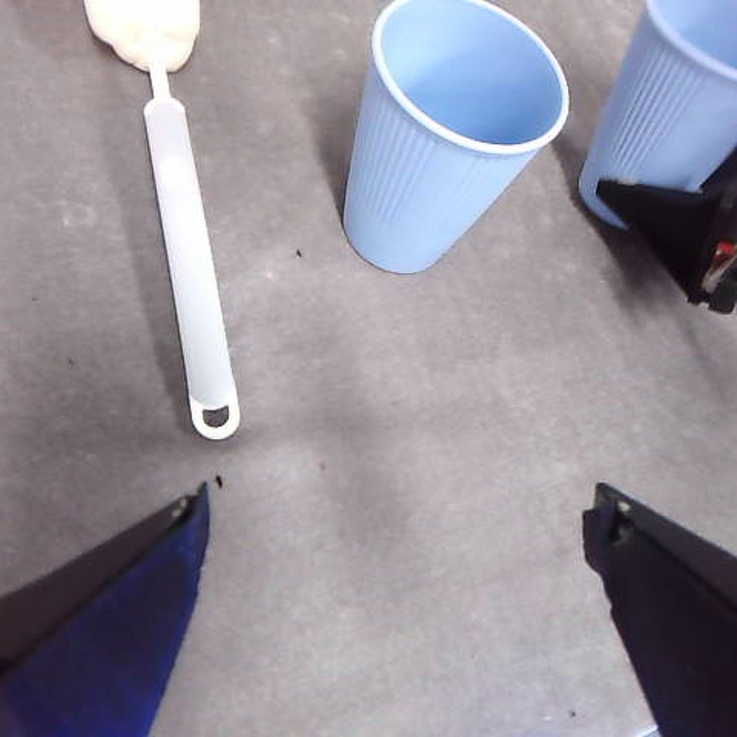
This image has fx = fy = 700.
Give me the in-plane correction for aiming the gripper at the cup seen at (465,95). Right 2.9 centimetres, up 7.6 centimetres.
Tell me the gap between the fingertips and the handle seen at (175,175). 25.0 centimetres.
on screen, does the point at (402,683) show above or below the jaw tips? Below.
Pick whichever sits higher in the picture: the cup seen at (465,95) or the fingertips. The cup seen at (465,95).
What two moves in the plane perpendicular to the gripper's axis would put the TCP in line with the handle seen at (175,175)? Left 10.3 centimetres, up 4.2 centimetres.
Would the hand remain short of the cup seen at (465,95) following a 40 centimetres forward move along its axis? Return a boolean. False
